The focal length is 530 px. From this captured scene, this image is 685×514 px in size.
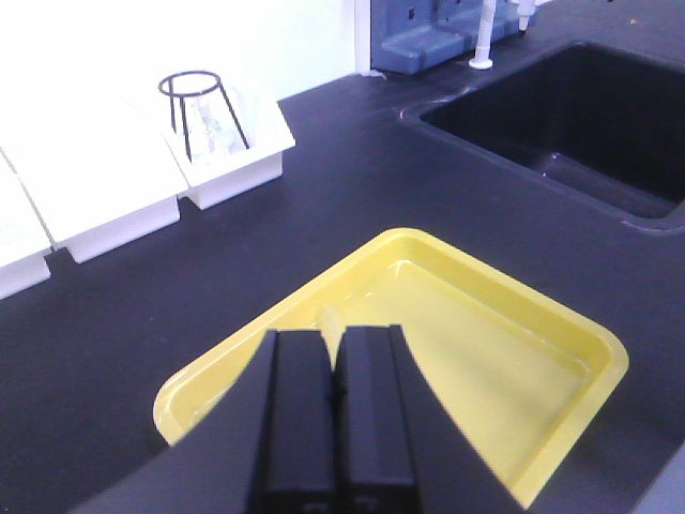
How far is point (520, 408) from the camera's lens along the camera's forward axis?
17.30 inches

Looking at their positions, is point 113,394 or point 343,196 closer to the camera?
point 113,394

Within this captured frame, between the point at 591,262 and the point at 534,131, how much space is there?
63.1 centimetres

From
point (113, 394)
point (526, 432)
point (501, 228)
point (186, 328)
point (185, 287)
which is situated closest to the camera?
point (526, 432)

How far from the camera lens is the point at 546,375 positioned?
0.464 metres

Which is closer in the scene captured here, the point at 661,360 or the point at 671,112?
the point at 661,360

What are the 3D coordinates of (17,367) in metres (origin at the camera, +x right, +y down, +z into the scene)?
(-0.295, 0.126, 0.501)

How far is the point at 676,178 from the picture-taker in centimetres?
105.0

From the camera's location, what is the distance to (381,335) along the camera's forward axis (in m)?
0.115

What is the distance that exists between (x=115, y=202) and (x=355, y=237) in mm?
278

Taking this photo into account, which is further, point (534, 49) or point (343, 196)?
point (534, 49)

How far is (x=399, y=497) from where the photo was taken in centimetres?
7.5

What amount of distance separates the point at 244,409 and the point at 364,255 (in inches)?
18.53

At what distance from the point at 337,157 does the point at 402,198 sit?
0.460 feet

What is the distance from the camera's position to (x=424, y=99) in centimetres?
91.6

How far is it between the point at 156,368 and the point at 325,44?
0.674 m

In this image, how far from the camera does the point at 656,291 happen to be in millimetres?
541

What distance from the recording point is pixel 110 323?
21.22 inches

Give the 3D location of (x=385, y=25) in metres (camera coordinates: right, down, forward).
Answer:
(0.102, -0.388, 0.982)

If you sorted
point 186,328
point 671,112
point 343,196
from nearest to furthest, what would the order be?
point 186,328 → point 343,196 → point 671,112

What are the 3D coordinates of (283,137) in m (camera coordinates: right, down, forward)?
(-0.063, -0.128, 0.698)

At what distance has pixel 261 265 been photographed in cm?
60.0

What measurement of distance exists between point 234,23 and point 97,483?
66.6 centimetres
